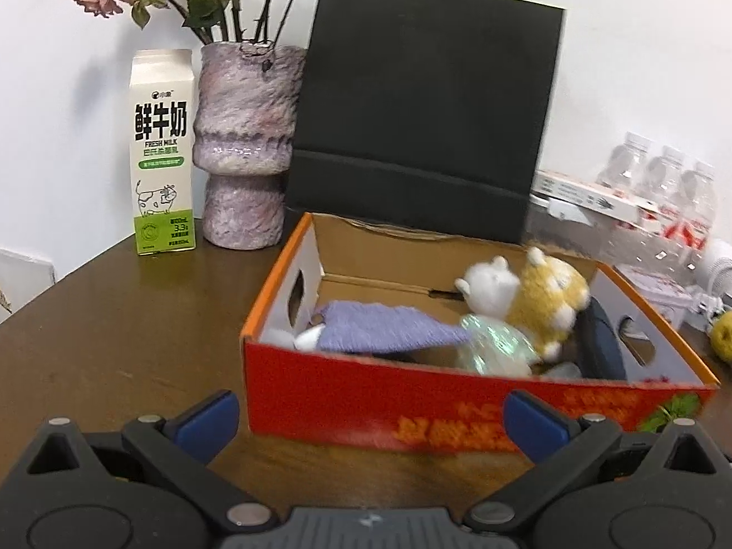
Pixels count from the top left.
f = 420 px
Taking the white plush toy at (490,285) as the fixed target, in which direction, right or left, must the red cardboard box at (301,396) travel within the frame? right
Along the camera's depth axis, is the red cardboard box at (301,396) closer or farther than the white plush toy? closer
Does the white plush toy need to move down or up in the image so that it reaches the red cardboard box at (301,396)? down
Is the width of the white plush toy larger than 2 centimetres? (Y/N) Y
